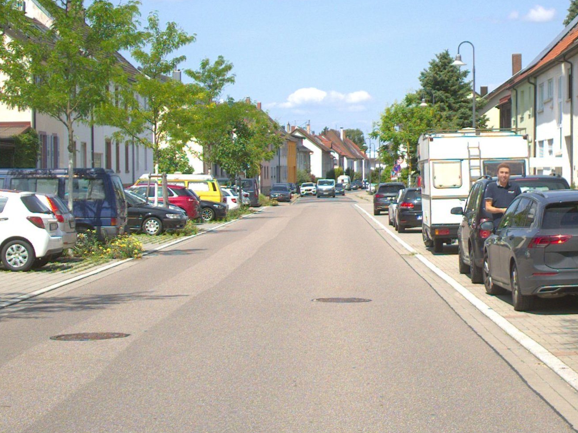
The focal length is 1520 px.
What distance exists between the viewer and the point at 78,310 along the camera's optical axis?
777 inches

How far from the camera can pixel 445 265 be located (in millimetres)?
31436

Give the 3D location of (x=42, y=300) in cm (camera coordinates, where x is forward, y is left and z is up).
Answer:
(2187, 352, -120)

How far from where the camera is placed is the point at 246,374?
12593 mm

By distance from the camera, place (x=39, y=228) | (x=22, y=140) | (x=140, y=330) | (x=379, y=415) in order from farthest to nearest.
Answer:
(x=22, y=140) > (x=39, y=228) > (x=140, y=330) > (x=379, y=415)

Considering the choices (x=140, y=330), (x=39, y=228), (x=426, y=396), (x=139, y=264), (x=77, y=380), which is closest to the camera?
(x=426, y=396)

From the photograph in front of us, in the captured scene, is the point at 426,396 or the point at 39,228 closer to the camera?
the point at 426,396

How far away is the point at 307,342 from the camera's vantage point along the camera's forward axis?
607 inches

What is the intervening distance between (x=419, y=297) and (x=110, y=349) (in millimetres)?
8294

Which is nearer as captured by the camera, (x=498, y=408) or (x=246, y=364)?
(x=498, y=408)

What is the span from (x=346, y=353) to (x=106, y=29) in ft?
65.4

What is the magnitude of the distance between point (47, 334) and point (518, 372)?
225 inches

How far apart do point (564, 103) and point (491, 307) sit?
5088 centimetres

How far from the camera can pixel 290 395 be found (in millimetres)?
11394

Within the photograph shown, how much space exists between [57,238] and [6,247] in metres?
0.95

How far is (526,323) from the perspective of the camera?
17687 millimetres

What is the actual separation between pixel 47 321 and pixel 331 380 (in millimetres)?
6736

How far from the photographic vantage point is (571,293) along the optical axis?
17.3 meters

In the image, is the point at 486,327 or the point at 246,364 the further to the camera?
the point at 486,327

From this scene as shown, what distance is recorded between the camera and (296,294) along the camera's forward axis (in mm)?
22581

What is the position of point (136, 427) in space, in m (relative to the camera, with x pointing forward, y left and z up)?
(9.75, 0.97, -1.34)

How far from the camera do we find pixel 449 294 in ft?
75.8

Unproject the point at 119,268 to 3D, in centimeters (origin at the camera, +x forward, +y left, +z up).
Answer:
(3018, 335, -102)
